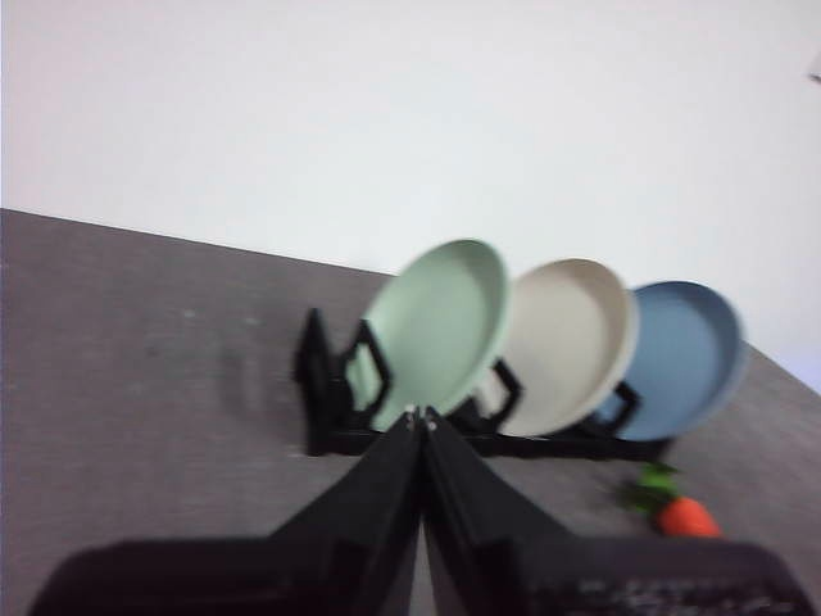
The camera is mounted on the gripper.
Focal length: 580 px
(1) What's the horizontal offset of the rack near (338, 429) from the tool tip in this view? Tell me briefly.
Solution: Roughly 0.073 m left for the rack near (338, 429).
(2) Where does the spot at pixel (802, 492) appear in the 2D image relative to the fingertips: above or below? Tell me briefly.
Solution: In the 2D image, the spot at pixel (802, 492) is below the fingertips.
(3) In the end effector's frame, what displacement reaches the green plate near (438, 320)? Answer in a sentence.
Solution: The gripper should go 0.018 m right, 0.140 m down and 0.420 m forward.
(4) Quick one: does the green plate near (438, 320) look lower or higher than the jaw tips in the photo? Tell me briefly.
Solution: In the photo, the green plate near (438, 320) appears higher than the jaw tips.
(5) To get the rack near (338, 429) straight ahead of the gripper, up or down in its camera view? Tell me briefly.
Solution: In the picture, down.
